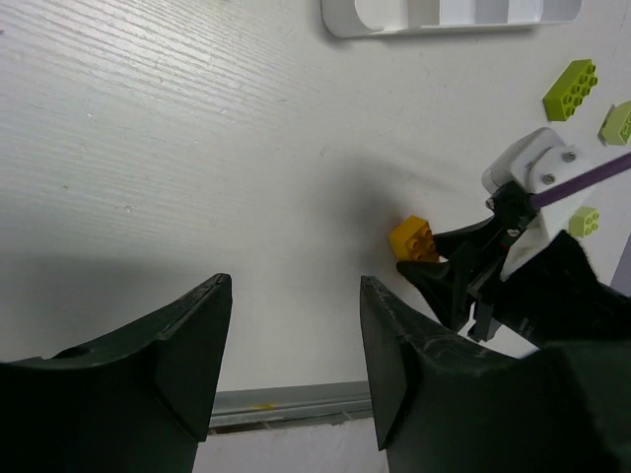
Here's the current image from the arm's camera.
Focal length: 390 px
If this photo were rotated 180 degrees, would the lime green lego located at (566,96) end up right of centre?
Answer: No.
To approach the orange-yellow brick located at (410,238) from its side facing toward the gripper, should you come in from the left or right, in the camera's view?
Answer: Left.
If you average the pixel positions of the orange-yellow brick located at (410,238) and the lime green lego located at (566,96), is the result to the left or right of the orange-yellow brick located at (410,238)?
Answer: Right.
